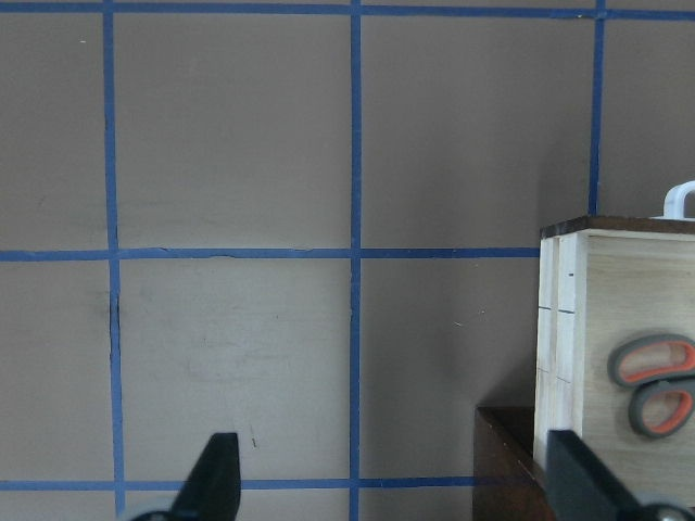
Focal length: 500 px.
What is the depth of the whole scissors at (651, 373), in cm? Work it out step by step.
Actual size ≈ 7.9 cm
Edges: (651, 335), (651, 436)
Size in pixels = 436 − 335 = 101 px
Distance = focal length × actual size ÷ size in pixels = 500 × 7.9 ÷ 101 = 39.1 cm
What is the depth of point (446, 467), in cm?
52.5
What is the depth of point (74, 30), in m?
0.491
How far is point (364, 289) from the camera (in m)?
0.512
